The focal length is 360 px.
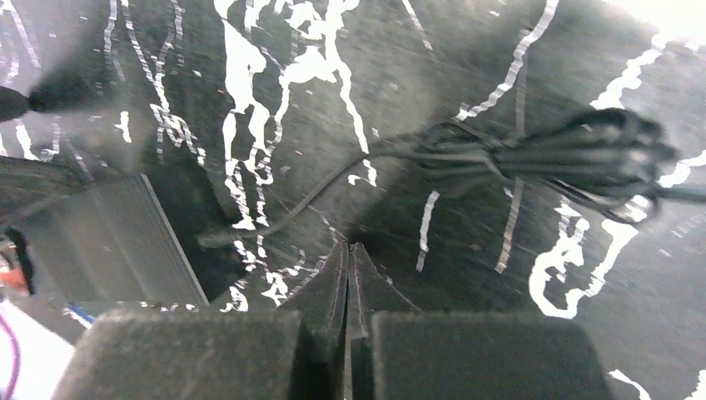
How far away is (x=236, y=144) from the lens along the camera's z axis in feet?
0.510

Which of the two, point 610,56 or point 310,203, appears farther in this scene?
point 310,203

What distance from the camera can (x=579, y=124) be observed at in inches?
3.99

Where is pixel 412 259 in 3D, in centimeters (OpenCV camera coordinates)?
(2.3, 2.2, 14.2)

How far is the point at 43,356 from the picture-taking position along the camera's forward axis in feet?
1.248

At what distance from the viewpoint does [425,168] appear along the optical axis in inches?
4.93

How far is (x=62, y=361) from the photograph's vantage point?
36.3 centimetres

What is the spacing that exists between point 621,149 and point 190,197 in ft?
0.562

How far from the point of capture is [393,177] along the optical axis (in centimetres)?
13.2

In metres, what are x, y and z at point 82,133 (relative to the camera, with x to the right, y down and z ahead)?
(-0.150, -0.039, 0.198)

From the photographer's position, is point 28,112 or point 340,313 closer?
point 340,313

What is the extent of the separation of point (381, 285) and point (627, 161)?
77 millimetres

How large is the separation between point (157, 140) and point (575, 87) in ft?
0.573

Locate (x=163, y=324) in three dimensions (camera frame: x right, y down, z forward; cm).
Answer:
(-1.8, 1.1, 3.3)

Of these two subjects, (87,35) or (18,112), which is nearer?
(87,35)

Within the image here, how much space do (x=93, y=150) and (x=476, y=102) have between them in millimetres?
204

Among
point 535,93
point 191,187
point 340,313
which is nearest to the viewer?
point 340,313

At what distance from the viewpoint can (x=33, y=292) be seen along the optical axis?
12.65 inches

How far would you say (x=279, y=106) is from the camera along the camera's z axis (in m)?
0.139

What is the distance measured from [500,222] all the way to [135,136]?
6.90 inches

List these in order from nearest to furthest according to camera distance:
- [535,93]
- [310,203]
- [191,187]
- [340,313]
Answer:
1. [340,313]
2. [535,93]
3. [310,203]
4. [191,187]

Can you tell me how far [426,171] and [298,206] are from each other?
0.059m

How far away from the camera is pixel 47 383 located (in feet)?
1.353
